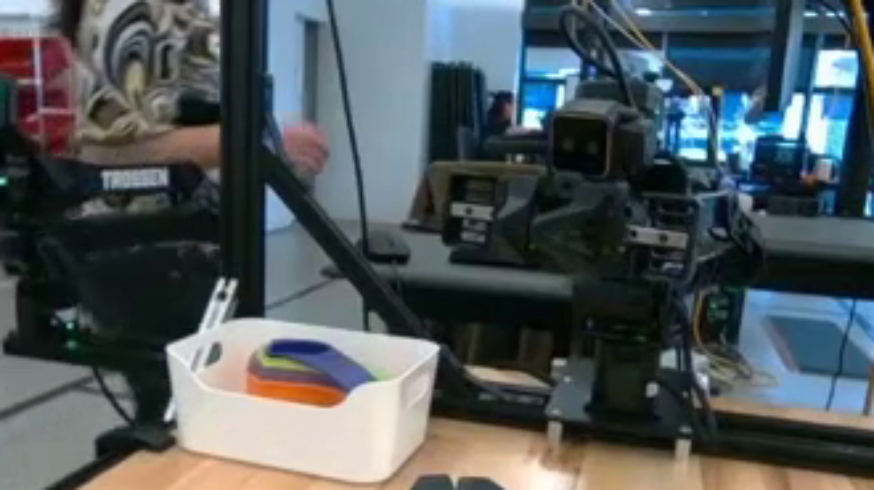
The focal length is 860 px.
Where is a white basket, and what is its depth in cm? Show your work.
Position in the image: (350, 443)
Edges: (173, 382), (428, 416)
Apparent span = sqrt((428 - 173)**2 + (416 - 382)**2) = 257 px
Actual span ~ 20.0 cm
Depth = focal length * actual span / apparent span = 860 * 20.0 / 257 = 66.9 cm
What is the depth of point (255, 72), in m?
0.766
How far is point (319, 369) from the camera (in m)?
0.676
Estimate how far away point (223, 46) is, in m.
0.760
